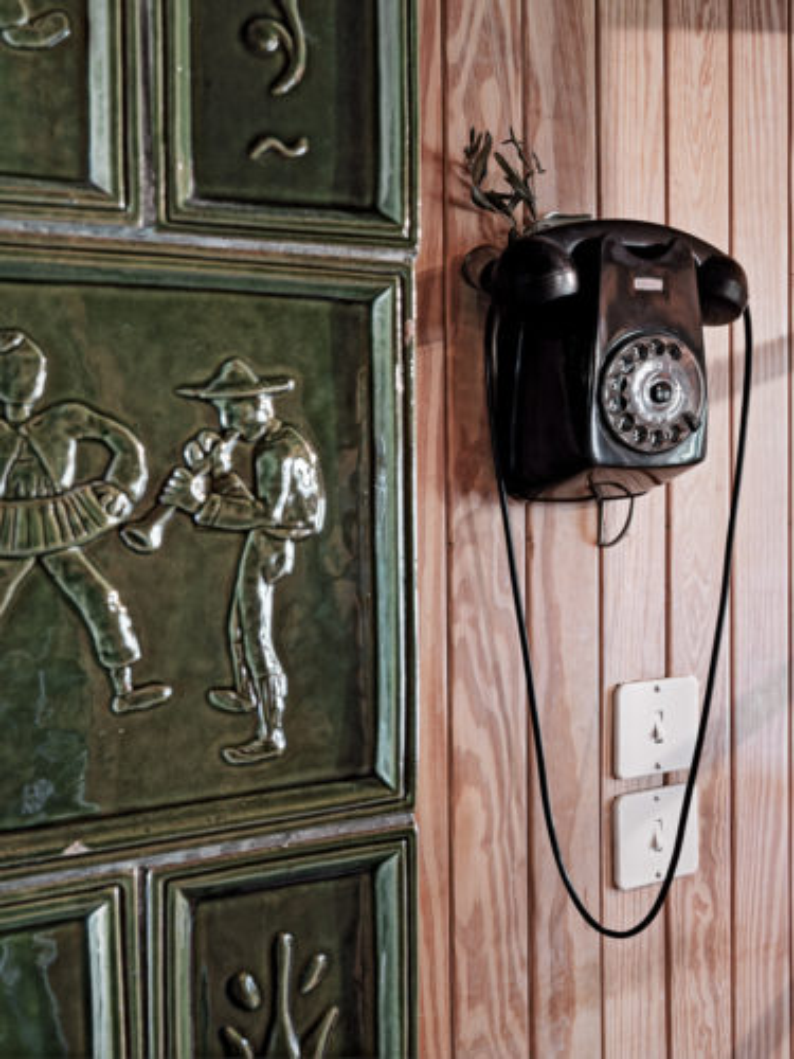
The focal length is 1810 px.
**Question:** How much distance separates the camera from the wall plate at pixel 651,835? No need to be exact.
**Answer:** Along the camera's viewing axis, the wall plate at pixel 651,835 is 49 in out.

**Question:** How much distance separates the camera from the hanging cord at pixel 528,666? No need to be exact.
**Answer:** Along the camera's viewing axis, the hanging cord at pixel 528,666 is 46 in out.

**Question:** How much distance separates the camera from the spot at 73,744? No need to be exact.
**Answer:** Along the camera's viewing axis, the spot at 73,744 is 35 in out.

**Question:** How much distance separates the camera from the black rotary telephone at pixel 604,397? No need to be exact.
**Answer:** Along the camera's viewing axis, the black rotary telephone at pixel 604,397 is 44 in out.

